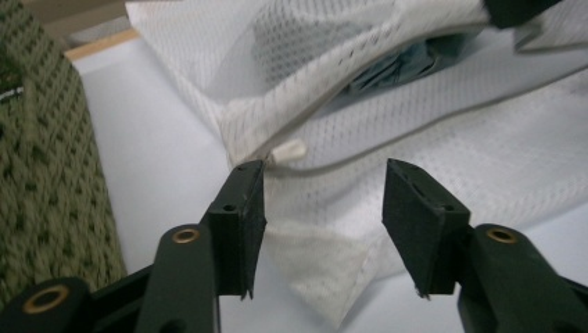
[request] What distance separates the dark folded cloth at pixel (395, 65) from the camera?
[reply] 24.4 centimetres
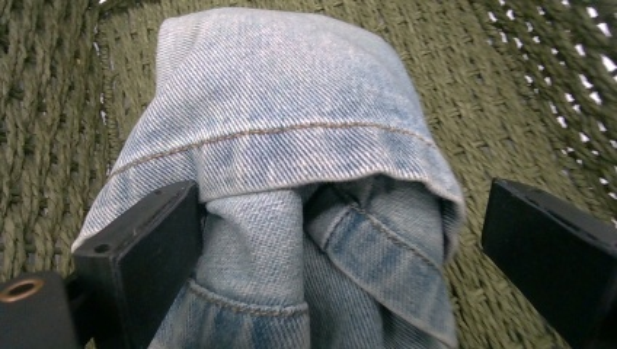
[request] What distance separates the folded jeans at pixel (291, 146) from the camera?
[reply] 8.7 centimetres
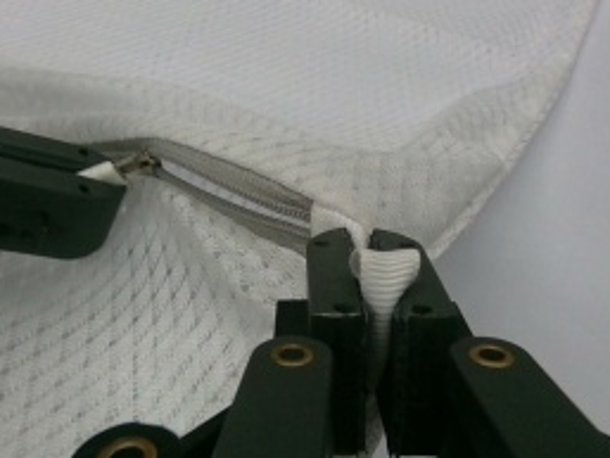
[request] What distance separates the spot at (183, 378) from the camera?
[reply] 14.5 centimetres
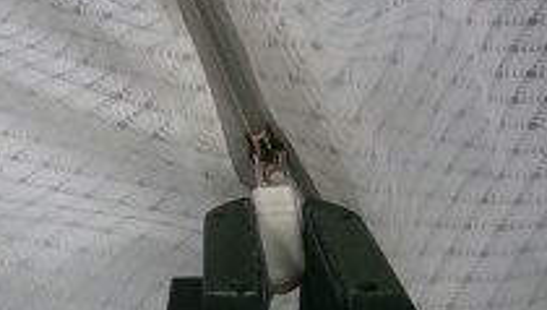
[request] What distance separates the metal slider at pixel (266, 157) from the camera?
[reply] 9.8 centimetres
